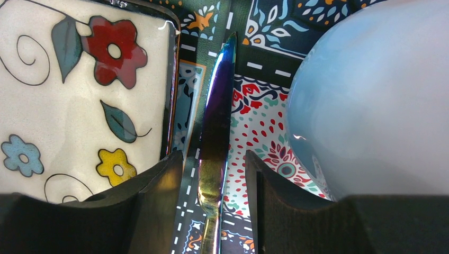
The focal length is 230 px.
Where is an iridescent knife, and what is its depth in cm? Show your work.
Position in the image: (212, 168)
Edges: (201, 142), (228, 144)
Apparent span = sqrt((228 - 201)^2 + (144 - 142)^2) = 27 px
True span: about 1.7 cm
Distance = focal length * true span / apparent span = 230 * 1.7 / 27 = 14.5 cm
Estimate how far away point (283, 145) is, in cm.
14.3
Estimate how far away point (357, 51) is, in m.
0.113
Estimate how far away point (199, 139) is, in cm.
15.0
